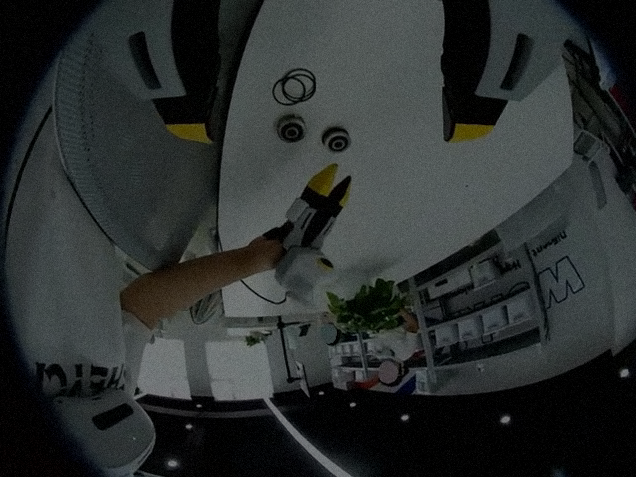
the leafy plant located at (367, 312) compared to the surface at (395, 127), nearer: The surface at (395, 127)
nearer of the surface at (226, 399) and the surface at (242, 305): The surface at (242, 305)
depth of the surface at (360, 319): 87.1 cm
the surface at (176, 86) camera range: 5.0 cm
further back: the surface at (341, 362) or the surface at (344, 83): The surface at (341, 362)
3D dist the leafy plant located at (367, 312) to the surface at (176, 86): 92.4 cm
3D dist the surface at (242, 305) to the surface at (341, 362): 385.3 cm
